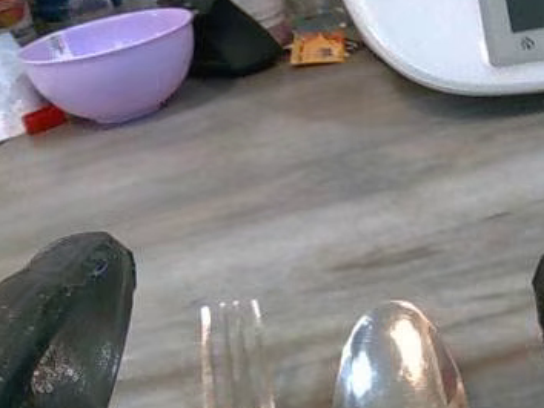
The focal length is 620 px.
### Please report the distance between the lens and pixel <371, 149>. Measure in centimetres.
Roughly 37.3 centimetres.

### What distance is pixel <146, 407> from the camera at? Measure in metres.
Maybe 0.216 metres.

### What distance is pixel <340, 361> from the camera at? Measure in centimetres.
21.7 centimetres from the camera.

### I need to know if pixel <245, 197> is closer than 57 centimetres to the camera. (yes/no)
Yes.

